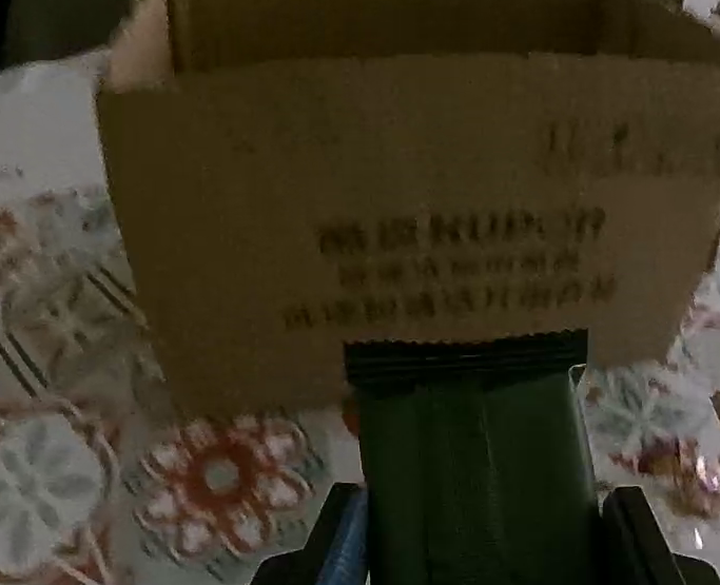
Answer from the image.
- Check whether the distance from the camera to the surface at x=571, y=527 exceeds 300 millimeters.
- no
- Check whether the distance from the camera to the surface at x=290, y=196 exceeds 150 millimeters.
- yes
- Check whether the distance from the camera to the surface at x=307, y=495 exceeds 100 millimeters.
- yes
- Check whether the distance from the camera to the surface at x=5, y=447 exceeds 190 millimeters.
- yes
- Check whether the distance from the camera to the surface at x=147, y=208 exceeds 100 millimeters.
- yes
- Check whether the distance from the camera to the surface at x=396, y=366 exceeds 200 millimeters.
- no
